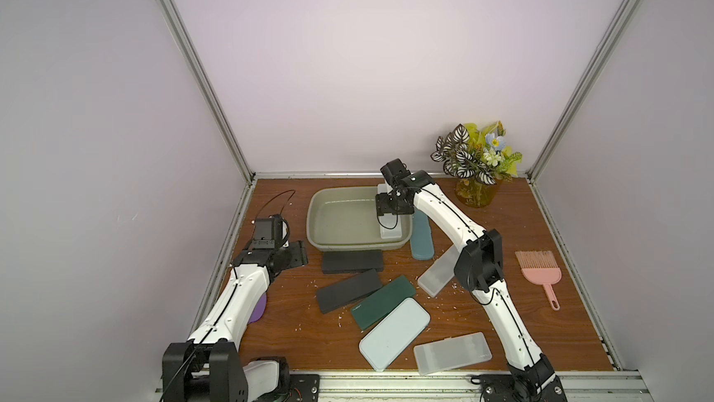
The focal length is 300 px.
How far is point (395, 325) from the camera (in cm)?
83.6
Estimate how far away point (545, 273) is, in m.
0.954
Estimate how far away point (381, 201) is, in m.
0.902
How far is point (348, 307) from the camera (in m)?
0.895
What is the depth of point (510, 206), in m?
1.134
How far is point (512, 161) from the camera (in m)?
0.945
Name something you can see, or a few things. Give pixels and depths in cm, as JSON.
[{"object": "dark grey flat pencil case", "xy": [348, 261], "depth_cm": 98.7}, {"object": "dark green pencil case", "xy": [382, 301], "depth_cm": 88.4}, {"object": "translucent white pencil case front", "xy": [457, 351], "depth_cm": 79.9}, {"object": "pink comb brush", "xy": [538, 267], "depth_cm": 96.3}, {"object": "flower plant in glass vase", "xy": [479, 163], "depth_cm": 92.1}]
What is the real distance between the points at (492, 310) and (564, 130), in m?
0.754
